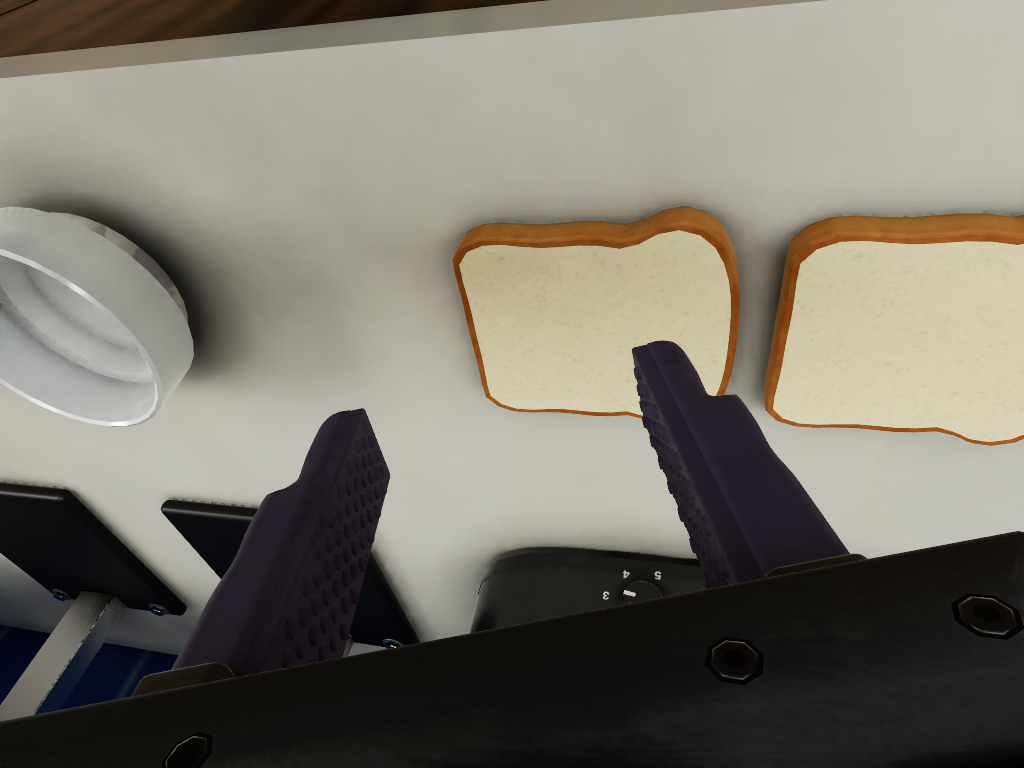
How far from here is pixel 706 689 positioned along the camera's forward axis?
5.4 centimetres

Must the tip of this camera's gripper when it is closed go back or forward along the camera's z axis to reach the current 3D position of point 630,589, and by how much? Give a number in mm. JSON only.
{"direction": "forward", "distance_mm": 231}

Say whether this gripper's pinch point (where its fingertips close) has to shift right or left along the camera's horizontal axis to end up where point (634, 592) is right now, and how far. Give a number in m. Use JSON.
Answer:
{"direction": "right", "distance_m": 0.073}

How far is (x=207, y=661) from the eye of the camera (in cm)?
8.8

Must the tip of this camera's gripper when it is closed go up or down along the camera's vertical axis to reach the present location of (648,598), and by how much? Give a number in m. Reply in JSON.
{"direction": "down", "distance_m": 0.118}

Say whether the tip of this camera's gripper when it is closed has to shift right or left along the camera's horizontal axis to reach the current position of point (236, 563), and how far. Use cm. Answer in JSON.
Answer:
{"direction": "left", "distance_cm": 4.4}

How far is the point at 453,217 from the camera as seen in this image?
267mm

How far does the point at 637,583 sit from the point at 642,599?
0.034 ft

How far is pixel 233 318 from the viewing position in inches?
13.30

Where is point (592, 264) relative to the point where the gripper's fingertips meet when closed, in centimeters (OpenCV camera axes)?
(3.3, -5.4, 10.1)

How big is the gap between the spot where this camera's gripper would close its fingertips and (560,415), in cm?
18.9

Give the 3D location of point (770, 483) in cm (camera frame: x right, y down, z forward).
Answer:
(3.7, 1.4, 9.3)

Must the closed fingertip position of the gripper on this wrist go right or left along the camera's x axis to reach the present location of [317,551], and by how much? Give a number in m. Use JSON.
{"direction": "left", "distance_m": 0.031}

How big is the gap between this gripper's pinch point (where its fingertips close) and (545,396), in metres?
0.160

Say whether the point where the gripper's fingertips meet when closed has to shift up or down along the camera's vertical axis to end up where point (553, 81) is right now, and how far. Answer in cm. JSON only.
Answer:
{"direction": "up", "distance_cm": 11.0}

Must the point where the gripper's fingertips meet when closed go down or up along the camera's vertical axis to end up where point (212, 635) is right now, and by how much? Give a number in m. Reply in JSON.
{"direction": "down", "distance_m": 0.029}

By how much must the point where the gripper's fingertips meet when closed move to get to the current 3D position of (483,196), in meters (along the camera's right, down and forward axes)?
(-0.010, -0.081, 0.105)

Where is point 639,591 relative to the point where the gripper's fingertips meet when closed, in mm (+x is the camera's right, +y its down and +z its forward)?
(76, 115, 229)

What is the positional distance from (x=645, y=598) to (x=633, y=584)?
1.1cm

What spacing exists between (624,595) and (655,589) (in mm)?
18
